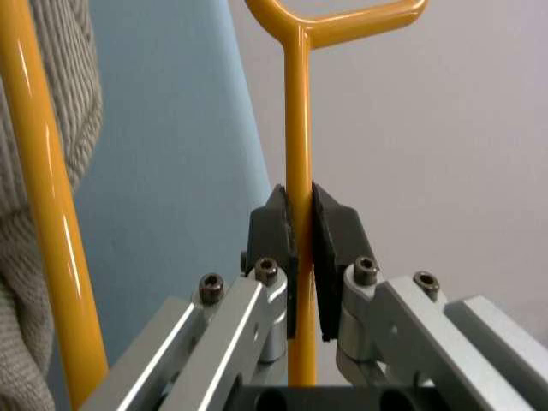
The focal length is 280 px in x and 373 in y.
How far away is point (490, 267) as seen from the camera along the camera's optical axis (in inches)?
28.16

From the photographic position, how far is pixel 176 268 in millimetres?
505

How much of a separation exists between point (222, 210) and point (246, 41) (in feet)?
1.12

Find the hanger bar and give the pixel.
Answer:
(296,197)

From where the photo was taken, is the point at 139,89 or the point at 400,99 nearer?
the point at 139,89

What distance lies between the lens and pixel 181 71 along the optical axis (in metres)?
0.52

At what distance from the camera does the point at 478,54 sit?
718mm

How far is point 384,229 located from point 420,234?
0.313ft

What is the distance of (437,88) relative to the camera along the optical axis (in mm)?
709

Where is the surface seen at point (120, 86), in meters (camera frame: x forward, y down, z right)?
(0.500, -0.161, -0.273)

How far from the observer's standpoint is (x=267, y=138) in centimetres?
67.4

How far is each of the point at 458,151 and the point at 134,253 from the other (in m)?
0.78

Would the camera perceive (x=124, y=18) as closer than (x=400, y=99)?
Yes

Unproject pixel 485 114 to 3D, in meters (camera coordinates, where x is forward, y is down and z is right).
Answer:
(0.718, -0.178, 0.558)

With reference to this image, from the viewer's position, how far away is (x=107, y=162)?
0.49 meters

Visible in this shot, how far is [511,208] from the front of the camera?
0.72m

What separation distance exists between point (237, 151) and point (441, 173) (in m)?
0.53
